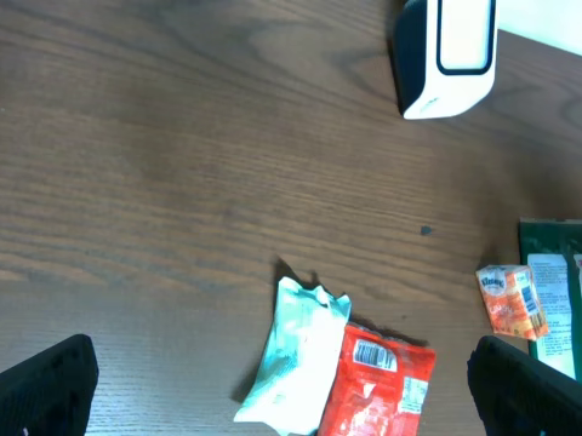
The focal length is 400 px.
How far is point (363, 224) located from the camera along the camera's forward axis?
412 millimetres

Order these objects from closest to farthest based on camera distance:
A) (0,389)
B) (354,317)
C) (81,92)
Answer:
(0,389), (81,92), (354,317)

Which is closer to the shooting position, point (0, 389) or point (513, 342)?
point (0, 389)

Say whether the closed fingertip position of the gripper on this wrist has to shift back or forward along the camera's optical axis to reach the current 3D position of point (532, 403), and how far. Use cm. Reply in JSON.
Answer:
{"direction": "back", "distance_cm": 2.3}

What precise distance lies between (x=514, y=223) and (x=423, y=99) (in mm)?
201

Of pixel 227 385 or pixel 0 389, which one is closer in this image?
pixel 0 389

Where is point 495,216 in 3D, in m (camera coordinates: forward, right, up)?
(0.474, 0.243, 0.002)

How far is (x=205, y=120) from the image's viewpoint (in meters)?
0.370

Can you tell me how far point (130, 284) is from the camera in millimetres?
329

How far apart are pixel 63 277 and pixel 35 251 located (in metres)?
0.030

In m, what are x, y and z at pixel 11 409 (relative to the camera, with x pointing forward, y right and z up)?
(0.067, -0.049, -0.034)

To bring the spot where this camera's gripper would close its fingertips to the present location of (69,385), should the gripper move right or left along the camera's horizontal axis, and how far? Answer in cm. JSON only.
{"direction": "left", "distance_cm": 4.5}

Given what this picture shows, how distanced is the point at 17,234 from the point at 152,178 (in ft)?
0.374

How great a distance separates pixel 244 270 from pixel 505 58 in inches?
17.14

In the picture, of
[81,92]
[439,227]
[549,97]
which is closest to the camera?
[81,92]

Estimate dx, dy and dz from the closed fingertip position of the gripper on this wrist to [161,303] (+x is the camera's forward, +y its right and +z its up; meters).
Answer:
(0.241, -0.108, -0.040)

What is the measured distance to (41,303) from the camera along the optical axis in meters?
0.305

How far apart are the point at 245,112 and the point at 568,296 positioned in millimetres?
435

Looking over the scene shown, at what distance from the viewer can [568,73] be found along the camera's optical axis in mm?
551

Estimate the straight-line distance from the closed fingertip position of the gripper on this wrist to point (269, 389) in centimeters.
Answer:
26.0

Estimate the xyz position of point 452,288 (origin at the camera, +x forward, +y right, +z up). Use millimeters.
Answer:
(440, 179, -79)

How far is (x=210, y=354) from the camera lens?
344mm

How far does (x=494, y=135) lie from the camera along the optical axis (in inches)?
19.29

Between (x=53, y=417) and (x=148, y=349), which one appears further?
(x=148, y=349)

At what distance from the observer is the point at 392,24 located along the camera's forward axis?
459 mm

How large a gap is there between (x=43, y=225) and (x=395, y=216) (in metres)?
0.334

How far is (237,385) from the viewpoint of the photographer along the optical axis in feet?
1.144
